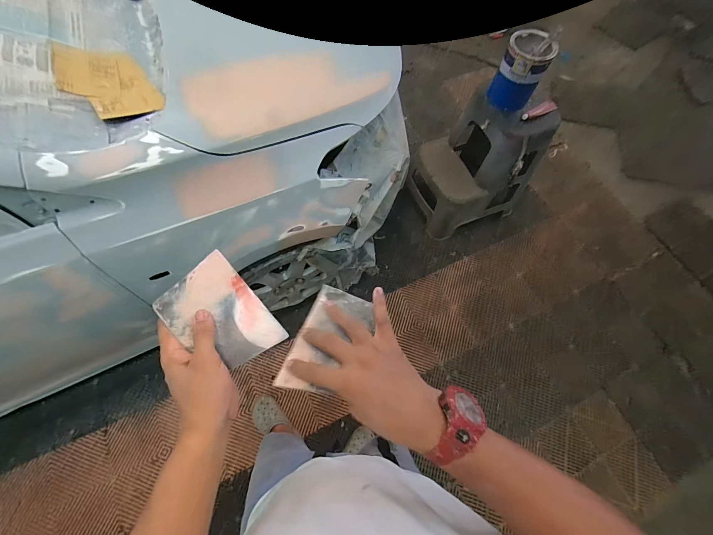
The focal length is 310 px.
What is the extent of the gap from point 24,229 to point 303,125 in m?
0.645

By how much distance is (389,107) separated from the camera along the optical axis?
45.79 inches

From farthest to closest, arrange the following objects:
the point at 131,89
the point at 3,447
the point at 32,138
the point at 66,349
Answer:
1. the point at 3,447
2. the point at 66,349
3. the point at 131,89
4. the point at 32,138

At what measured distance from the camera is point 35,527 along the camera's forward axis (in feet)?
3.871

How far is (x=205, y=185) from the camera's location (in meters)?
0.771

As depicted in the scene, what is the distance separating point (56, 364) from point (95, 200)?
640mm

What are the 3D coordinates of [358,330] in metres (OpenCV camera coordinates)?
(0.003, 0.073, 0.366)

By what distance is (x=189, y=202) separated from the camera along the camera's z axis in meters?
0.769

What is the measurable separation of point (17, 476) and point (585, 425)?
2.334 metres

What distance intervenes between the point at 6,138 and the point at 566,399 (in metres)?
1.951

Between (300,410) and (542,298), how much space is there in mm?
1286

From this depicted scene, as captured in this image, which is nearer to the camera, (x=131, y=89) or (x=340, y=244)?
(x=131, y=89)

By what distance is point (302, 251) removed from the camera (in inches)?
43.16

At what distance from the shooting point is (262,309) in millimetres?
405

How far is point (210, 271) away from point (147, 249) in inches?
18.60

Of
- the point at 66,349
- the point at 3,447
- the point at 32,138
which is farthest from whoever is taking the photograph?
the point at 3,447

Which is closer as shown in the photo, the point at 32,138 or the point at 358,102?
the point at 32,138

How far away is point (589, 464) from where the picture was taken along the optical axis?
1295 millimetres

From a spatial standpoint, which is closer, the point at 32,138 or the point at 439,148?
the point at 32,138

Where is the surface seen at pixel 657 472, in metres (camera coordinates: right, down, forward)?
(1.241, 0.844, 1.297)

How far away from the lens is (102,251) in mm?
718

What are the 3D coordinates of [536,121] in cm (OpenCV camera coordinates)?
(69.7, -56.6, 121.8)

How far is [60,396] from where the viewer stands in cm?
128.7
